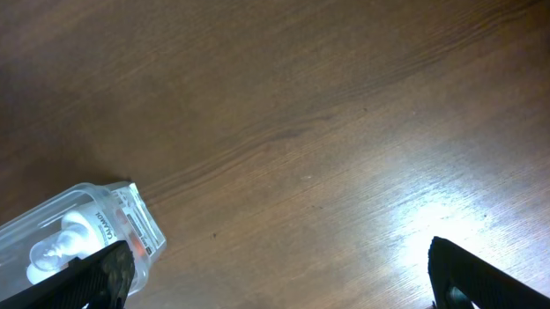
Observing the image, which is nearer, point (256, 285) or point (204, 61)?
point (204, 61)

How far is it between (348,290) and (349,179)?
16.0 centimetres

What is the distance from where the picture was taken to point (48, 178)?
0.395 m

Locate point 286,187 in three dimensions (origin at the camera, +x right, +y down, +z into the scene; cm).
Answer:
(1.6, 4.5, 39.6)

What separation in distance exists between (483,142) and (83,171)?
55.5 centimetres

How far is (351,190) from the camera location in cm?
39.7

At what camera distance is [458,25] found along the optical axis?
0.379 metres

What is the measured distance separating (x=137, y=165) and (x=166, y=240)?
0.113 m

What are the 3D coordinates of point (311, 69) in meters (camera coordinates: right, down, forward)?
(0.049, -0.113, 0.383)

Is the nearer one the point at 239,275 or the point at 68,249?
the point at 68,249

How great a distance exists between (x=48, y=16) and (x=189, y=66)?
20.4cm

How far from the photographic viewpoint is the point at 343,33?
0.380 metres

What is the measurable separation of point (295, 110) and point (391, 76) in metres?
0.136

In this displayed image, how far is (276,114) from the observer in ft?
1.273

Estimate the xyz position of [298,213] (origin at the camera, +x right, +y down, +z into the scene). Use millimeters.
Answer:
(32, 82, 399)

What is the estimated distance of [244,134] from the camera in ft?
1.279

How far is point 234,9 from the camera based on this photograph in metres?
0.377

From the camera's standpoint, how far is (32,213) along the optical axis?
0.973 ft

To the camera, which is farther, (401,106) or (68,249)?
(401,106)

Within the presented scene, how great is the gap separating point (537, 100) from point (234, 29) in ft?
1.368

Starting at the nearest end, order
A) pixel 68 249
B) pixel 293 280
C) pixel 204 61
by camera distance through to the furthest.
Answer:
pixel 68 249
pixel 204 61
pixel 293 280

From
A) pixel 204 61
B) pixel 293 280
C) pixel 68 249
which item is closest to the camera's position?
pixel 68 249

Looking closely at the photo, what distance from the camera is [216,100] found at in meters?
0.386
